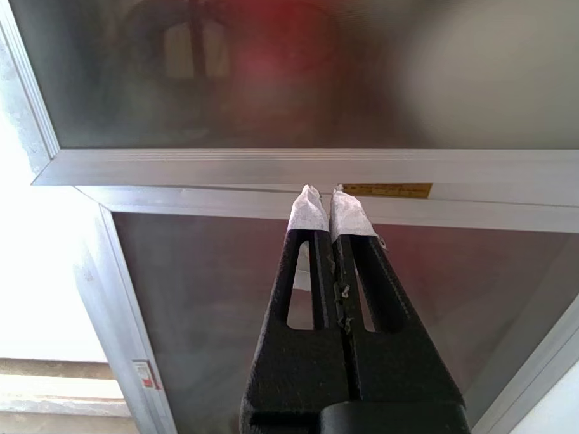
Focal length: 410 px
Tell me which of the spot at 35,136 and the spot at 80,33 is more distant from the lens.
spot at 35,136

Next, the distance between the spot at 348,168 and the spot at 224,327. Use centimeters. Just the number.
29.3

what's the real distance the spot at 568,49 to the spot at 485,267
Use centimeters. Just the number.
23.9

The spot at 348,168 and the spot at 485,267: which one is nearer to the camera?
spot at 348,168

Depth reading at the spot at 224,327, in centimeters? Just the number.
54.6

